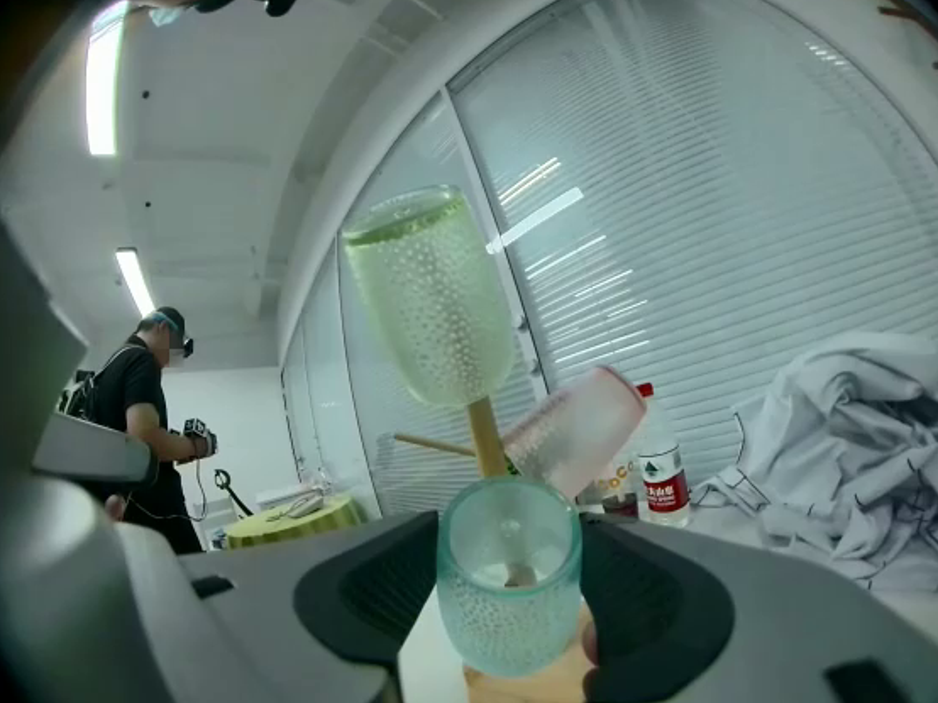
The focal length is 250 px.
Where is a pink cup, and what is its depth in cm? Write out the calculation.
Location: (574, 432)
Endpoints: (551, 396), (607, 466)
Size in the image = √((607 − 551)² + (466 − 396)²) = 90 px
Actual size ≈ 6.8 cm
Depth = focal length × actual size ÷ size in the image = 250 × 6.8 ÷ 90 = 18.9 cm
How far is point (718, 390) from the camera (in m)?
0.38
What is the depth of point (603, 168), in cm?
44.1
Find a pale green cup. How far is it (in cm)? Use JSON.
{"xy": [430, 292], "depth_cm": 9.6}
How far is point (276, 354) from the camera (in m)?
3.14
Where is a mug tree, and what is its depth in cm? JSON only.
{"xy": [485, 436], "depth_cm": 18.6}
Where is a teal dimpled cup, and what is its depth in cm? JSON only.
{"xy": [510, 580], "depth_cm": 8.0}
